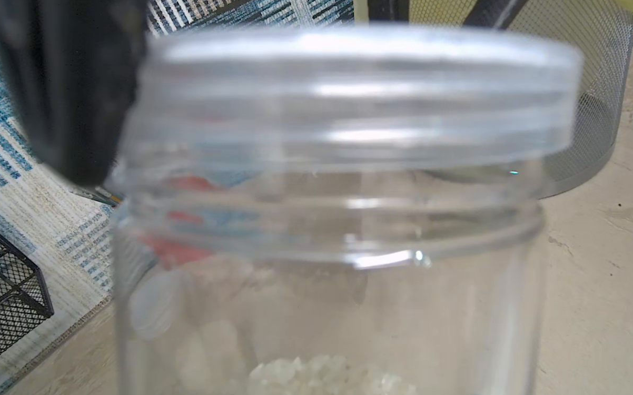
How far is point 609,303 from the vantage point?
0.244 metres

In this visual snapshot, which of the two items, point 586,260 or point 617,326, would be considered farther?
point 586,260

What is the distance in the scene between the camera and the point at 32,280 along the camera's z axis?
52.4cm

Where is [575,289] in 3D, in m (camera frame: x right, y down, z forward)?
(0.207, 0.069, 0.262)

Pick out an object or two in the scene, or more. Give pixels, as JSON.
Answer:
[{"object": "clear jar", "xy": [327, 297]}]

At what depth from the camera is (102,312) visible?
499 mm

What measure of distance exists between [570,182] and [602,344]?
6.37 inches

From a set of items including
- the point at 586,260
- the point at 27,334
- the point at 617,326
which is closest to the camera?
the point at 617,326

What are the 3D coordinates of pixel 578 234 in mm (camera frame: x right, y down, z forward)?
(234, 31, 291)

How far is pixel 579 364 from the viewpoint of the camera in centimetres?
22.7

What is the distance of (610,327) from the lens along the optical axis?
0.233m

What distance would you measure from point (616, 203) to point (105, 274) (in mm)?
659

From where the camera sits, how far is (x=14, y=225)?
19.92 inches

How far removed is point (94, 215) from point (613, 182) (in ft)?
2.142

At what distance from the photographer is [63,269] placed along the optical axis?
550 mm

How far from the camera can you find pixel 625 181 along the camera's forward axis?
1.003 feet

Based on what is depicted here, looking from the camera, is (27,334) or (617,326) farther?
(27,334)

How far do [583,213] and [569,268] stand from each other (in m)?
0.062
